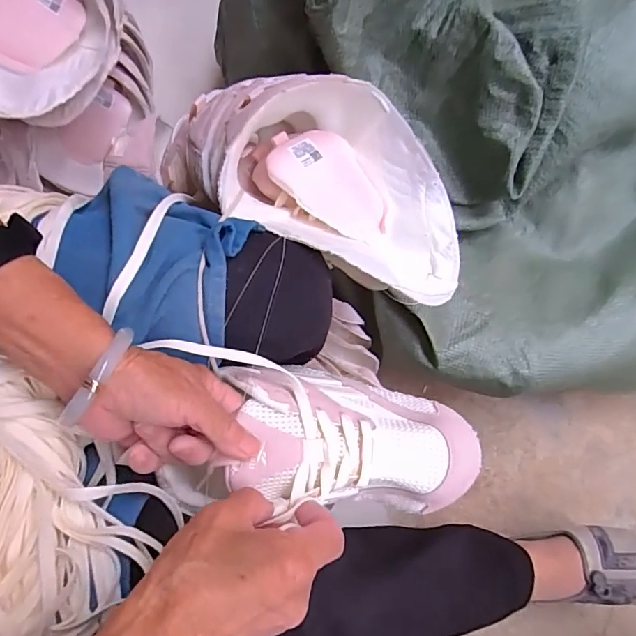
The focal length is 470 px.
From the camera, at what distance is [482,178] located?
61.4 centimetres

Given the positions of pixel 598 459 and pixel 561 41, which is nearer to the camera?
pixel 561 41

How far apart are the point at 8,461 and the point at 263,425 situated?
0.16 meters

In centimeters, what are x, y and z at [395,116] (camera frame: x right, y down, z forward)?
(6.8, -17.7, 41.1)

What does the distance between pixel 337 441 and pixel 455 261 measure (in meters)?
0.19

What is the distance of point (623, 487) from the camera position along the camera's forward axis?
2.273ft

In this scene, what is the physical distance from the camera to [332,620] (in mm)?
349

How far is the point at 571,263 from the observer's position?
0.64 m

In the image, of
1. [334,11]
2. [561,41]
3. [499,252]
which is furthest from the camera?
[499,252]

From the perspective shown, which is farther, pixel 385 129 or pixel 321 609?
pixel 385 129

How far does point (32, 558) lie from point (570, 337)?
557mm

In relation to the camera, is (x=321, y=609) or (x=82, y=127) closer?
(x=321, y=609)

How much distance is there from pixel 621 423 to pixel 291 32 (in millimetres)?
720

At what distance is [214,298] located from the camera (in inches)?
12.79

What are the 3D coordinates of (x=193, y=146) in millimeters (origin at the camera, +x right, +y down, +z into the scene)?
(-106, -147, 400)

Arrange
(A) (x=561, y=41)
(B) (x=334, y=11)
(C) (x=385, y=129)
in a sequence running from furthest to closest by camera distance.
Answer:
1. (A) (x=561, y=41)
2. (B) (x=334, y=11)
3. (C) (x=385, y=129)

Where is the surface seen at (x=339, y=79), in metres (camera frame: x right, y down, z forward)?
(0.017, -0.196, 0.384)

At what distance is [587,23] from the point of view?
0.53 meters

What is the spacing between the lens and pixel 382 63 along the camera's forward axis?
580 millimetres

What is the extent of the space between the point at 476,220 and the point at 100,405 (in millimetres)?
521

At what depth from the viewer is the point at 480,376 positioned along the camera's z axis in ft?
1.79

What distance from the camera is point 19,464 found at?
0.29 m

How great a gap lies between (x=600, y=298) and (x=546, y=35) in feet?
1.03
